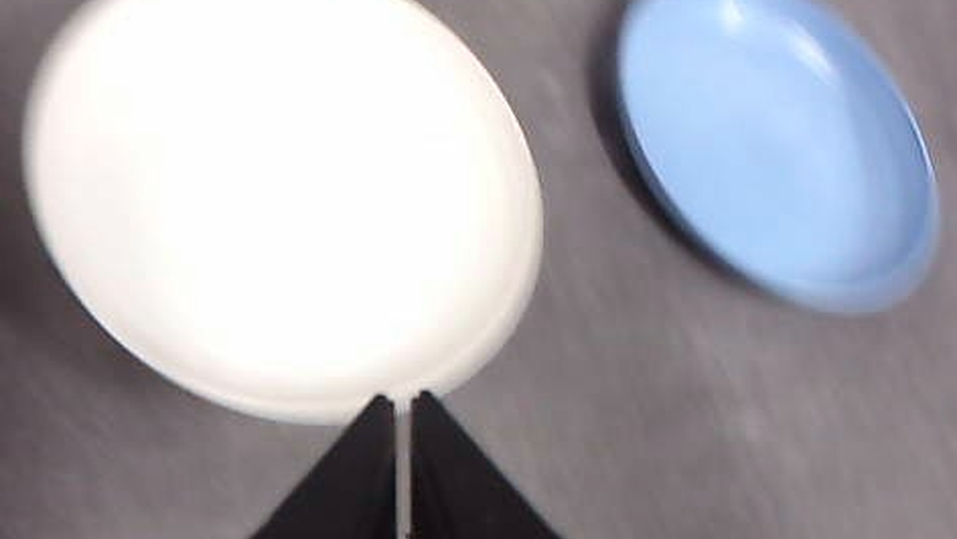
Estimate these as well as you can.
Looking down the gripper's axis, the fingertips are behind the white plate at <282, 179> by 0.25 m.
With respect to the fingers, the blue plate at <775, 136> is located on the right.
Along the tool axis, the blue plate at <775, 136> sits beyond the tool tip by 0.38 m.
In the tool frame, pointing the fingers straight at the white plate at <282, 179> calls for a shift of 0.05 m to the left and 0.05 m down.
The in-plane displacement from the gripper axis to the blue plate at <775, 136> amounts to 0.20 m to the right and 0.07 m down.
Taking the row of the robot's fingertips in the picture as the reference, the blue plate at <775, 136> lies above it.
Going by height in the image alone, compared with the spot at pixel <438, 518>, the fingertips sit higher.
